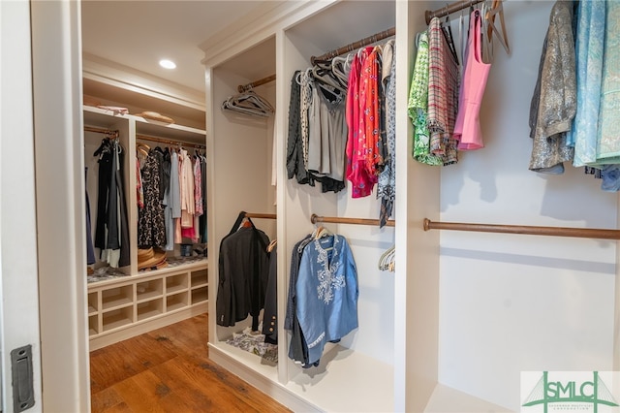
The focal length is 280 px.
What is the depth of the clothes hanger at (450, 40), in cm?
129.1
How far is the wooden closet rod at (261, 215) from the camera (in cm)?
212.4
